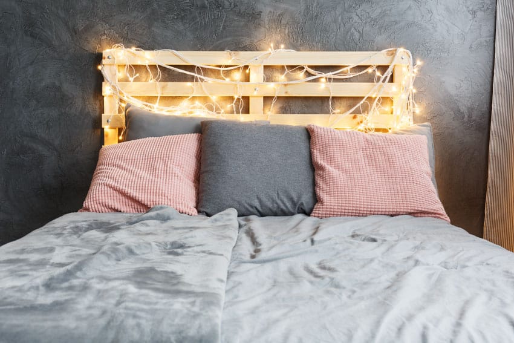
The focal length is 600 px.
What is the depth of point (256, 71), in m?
2.771
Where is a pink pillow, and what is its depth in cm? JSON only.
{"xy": [372, 175], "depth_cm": 229.1}
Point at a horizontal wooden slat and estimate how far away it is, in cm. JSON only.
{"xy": [251, 57], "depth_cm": 276.4}
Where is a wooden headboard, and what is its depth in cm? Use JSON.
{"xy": [260, 84], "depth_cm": 277.4}
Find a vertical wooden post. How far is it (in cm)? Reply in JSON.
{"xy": [110, 104], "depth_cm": 275.8}
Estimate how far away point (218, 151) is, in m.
2.331
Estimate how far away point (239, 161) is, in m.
2.315
